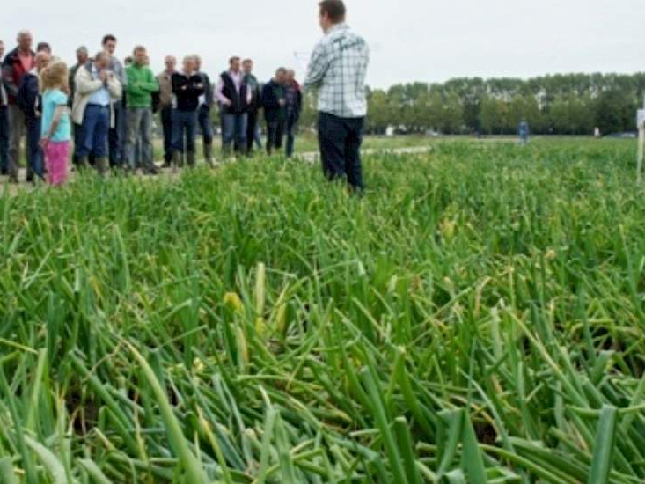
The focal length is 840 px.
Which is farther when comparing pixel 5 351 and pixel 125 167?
pixel 125 167

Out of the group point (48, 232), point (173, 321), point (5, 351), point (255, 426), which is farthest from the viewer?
point (48, 232)

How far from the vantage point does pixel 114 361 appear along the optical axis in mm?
1575

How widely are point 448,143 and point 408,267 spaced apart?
1532cm

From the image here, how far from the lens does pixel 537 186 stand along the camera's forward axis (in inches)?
221

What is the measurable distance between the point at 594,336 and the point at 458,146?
1386 centimetres

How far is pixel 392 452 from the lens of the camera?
99 centimetres

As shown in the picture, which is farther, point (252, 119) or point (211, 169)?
point (252, 119)

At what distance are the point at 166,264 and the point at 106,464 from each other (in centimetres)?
147

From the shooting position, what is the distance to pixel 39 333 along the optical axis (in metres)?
1.68

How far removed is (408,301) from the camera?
1.85 m

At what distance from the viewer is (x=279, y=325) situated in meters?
1.93

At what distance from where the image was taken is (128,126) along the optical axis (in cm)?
1176

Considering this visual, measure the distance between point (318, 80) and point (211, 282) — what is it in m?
4.50

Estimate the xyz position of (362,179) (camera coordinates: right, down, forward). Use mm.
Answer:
(341, -524, 7085)

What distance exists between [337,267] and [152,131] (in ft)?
33.7

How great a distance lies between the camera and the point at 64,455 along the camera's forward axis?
96cm

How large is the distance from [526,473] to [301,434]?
0.37 m

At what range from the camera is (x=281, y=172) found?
634cm

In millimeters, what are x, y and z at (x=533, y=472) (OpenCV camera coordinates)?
(274, 299, 1101)

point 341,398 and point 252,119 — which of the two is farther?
point 252,119

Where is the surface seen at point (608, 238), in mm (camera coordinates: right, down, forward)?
(1012, -11, 3019)

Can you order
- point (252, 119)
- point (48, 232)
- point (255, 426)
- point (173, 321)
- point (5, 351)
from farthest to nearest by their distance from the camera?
point (252, 119)
point (48, 232)
point (173, 321)
point (5, 351)
point (255, 426)
